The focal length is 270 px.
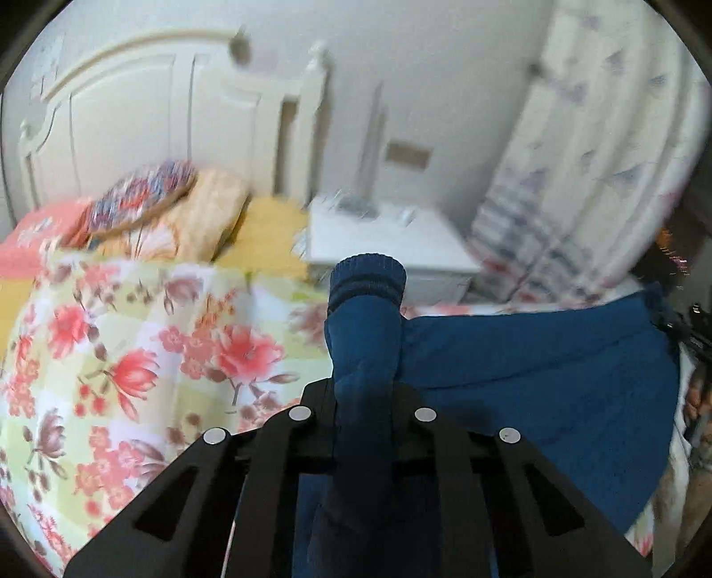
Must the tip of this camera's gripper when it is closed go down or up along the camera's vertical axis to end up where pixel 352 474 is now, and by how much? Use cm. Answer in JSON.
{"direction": "down", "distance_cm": 2.1}

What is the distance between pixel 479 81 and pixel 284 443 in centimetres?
115.4

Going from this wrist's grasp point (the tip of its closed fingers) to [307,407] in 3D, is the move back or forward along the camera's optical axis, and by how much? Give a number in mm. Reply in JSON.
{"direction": "back", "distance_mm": 50}

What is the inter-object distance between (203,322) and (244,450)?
23.6 centimetres

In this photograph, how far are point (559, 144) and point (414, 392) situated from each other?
3.090 ft

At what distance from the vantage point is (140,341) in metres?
0.20

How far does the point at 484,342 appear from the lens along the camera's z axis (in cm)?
16.7

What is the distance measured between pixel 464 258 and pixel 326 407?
0.83 meters

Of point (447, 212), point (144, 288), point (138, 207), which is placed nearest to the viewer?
point (144, 288)

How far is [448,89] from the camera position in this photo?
74.7 centimetres

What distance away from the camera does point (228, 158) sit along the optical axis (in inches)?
30.68

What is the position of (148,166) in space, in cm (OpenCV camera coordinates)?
(-66.2, -40.1, 61.0)

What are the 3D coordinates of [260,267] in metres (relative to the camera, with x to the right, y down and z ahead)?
(-0.241, -0.063, 0.646)

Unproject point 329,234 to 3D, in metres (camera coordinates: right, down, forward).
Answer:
(-0.083, -0.171, 0.782)

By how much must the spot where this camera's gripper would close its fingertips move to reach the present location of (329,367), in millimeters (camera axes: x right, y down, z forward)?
(-31, 47, 165)

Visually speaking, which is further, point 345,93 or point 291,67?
point 345,93

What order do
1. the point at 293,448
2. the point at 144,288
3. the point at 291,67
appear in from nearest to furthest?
the point at 293,448 < the point at 144,288 < the point at 291,67

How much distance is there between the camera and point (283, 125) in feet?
2.47

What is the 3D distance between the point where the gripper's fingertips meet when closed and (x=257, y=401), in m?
0.17

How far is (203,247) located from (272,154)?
43.4 cm

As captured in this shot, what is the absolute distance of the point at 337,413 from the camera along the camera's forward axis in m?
0.09

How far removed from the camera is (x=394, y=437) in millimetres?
75

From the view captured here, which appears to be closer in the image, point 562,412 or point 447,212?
point 562,412

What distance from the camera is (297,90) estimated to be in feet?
2.18

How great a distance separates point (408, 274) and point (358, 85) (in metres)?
0.65

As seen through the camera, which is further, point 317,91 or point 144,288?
point 317,91

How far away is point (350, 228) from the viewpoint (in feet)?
2.70
